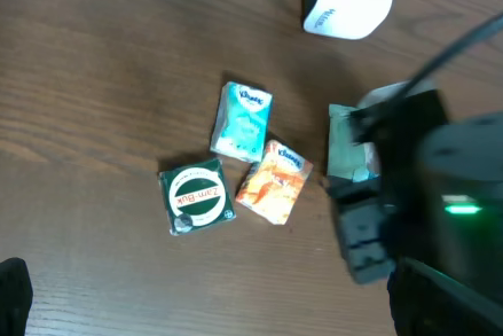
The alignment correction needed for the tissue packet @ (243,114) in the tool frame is 37 millimetres right and 63 millimetres down.
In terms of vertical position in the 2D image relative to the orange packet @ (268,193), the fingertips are further down.
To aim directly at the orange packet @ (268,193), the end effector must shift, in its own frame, down.
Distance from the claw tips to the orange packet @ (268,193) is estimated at 285 millimetres.
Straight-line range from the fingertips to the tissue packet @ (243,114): 294 millimetres.
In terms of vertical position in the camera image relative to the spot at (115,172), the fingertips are further down.
